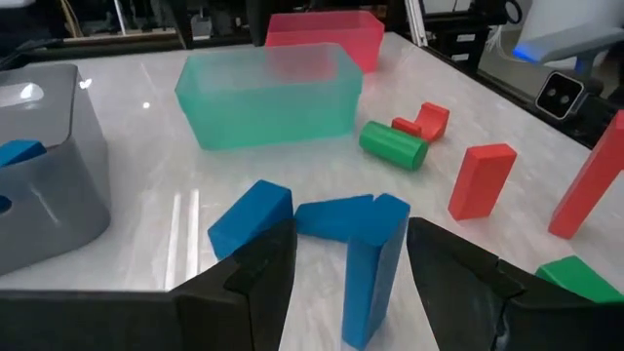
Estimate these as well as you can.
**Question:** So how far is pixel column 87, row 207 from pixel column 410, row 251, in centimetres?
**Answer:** 23.2

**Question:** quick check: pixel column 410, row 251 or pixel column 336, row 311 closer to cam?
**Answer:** pixel column 410, row 251

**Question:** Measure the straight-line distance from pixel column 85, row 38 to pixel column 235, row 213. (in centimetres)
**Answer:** 72.0

